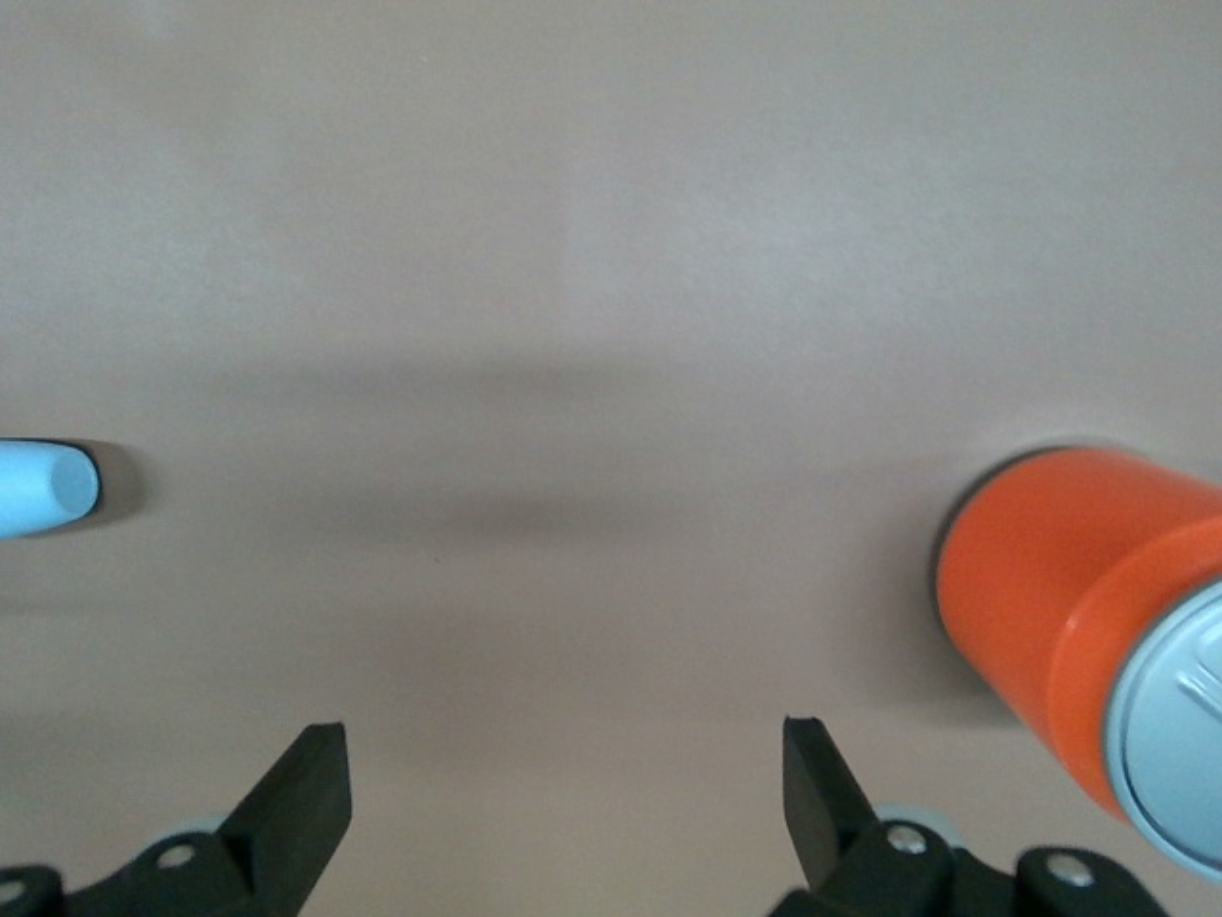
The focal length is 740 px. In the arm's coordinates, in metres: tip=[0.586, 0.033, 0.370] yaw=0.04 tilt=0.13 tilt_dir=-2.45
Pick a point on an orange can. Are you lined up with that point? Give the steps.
Orange can: at (1079, 558)
Going straight down, the gripper lands at: (650, 443)
Gap right in the image ≈ 0.228 m
Gap up in the image ≈ -0.035 m
Image right, in the arm's axes = (cos(yaw), sin(yaw)) = (cos(0.04), sin(0.04)) = (0.999, 0.040)
Image up, in the arm's axes = (-sin(yaw), cos(yaw)) = (-0.040, 0.999)
Move = gap right · image right + gap up · image up = 0.228 · (0.999, 0.040) + (-0.035) · (-0.040, 0.999) = (0.229, -0.026) m
Target = tip + move = (0.586, 0.033) + (0.229, -0.026) = (0.815, 0.007) m
Distance to move = √(0.229² + (-0.026)²) = 0.230 m
Lined up (within 0.02 m)? 0.230 ≥ 0.02, so no
